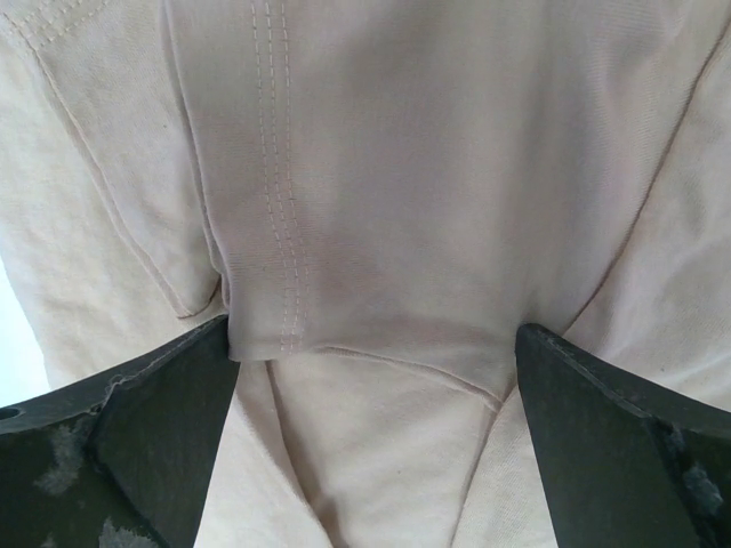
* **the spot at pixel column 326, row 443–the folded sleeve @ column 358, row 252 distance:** 0.079 metres.
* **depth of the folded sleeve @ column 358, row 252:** 0.136 metres.
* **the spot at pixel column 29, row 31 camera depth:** 0.135 metres.
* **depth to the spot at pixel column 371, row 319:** 0.145 metres.
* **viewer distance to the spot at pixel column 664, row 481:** 0.069 metres.
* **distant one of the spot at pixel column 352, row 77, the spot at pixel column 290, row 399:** The spot at pixel column 290, row 399.
